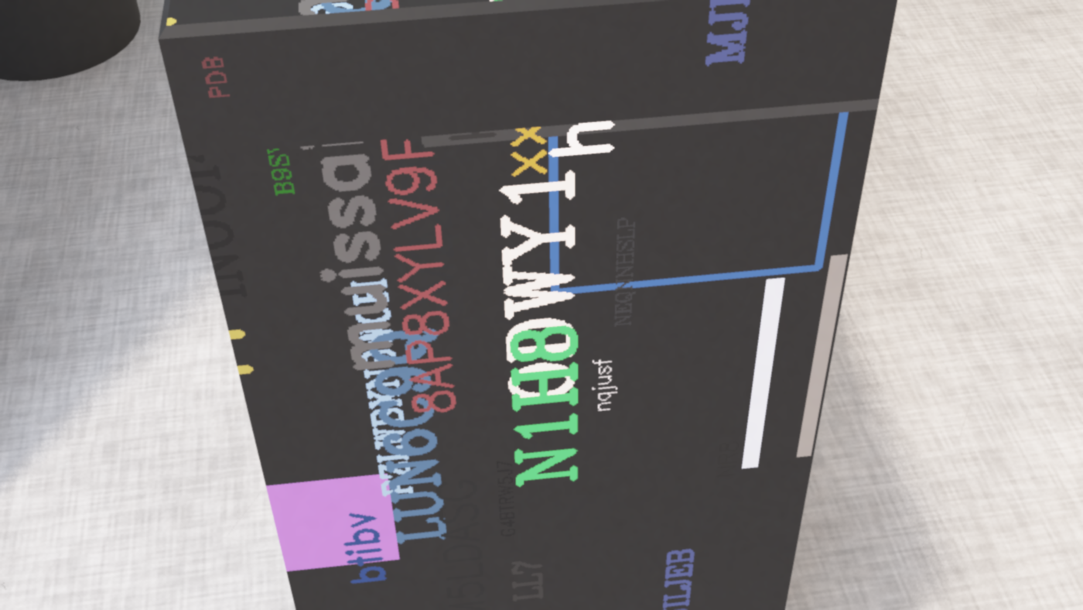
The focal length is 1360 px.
- What's the as-the-crow-flies distance from the point at (x=535, y=388) to the point at (x=619, y=354)? Use centimetres.
= 1.0
- what is distance of the point at (x=619, y=354) to the camera
Use centimetres.
= 15.1
- Find the depth of the point at (x=412, y=514). Use centimetres.
= 16.5
- How far would I have to move to get from the point at (x=66, y=67) to the point at (x=345, y=14) in a straight line? Use centimetres.
= 35.1
